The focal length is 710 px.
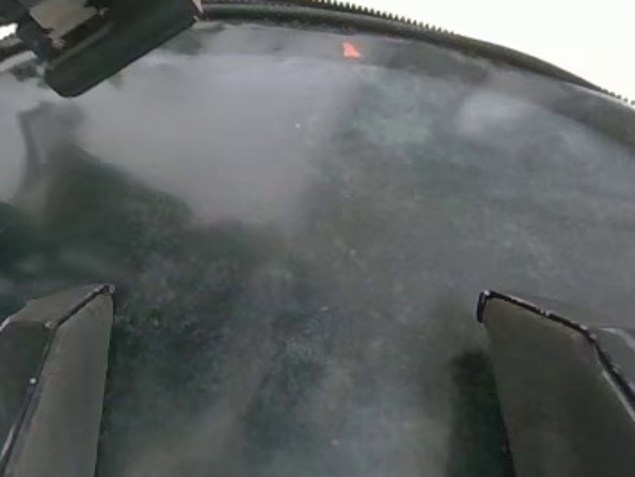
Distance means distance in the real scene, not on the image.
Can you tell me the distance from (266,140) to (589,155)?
6.7 centimetres

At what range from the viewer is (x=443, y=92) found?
0.544 ft

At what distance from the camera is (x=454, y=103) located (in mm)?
163

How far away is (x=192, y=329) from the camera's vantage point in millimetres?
113

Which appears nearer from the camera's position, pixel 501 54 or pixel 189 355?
pixel 189 355

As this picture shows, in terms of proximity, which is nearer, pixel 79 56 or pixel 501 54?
pixel 79 56

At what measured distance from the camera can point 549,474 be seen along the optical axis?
8.6 cm

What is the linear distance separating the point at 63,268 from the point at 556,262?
0.088 meters

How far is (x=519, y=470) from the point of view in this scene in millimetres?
95

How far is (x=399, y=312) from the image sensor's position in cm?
12.0

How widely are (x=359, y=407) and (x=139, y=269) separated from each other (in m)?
0.044

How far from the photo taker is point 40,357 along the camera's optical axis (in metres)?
0.071

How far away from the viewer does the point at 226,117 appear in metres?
0.153

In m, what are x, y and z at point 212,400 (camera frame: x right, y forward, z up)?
(-0.016, 0.105, -0.024)

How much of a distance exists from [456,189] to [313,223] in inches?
1.23

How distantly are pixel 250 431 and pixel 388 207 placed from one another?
55mm

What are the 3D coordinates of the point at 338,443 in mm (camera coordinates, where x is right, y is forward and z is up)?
(3, 102, -30)

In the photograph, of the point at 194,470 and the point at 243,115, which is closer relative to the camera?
the point at 194,470

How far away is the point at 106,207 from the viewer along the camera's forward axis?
130 mm

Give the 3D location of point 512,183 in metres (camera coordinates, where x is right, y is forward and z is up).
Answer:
(0.039, 0.148, 0.011)

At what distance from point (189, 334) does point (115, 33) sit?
0.053m
